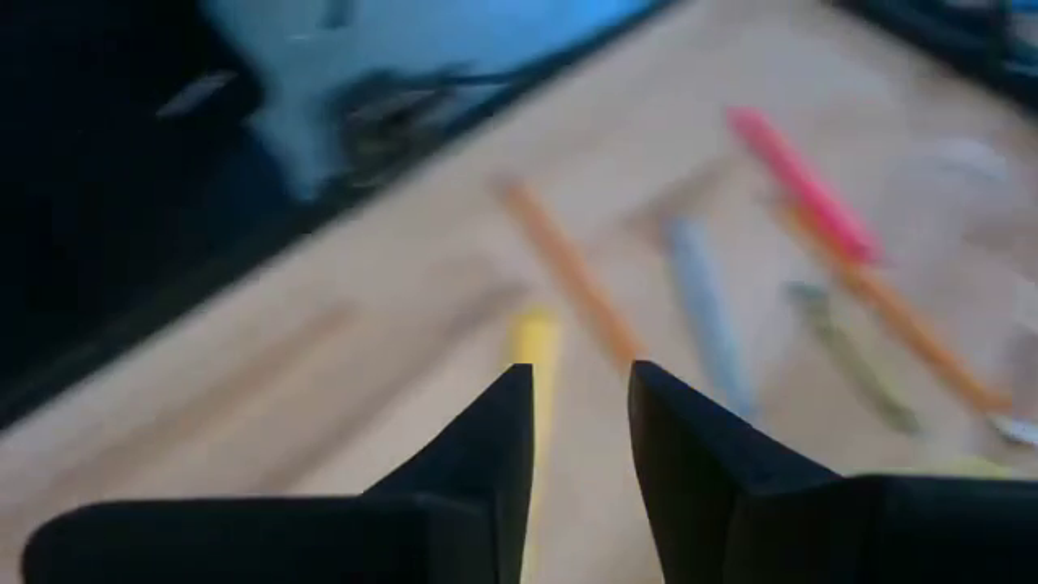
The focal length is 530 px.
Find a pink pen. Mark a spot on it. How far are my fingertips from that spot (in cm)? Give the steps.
Where the fingertips would meet: pixel (579, 384), depth ~ 10.9 cm
Pink pen: pixel (795, 176), depth ~ 34.6 cm
Forward = object depth - fingertip depth = 34.6 - 10.9 = 23.7 cm
Right of the fingertips ~ 16.6 cm
Down from the fingertips ~ -9.7 cm
Total distance = sqrt(forward**2 + right**2 + down**2) = sqrt(23.7**2 + 16.6**2 + (-9.7)**2) = 30.5 cm
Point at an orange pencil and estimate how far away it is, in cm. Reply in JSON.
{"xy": [866, 286], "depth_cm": 30.7}
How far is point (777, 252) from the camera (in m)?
0.311
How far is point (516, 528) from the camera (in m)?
0.077
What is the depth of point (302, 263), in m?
0.263
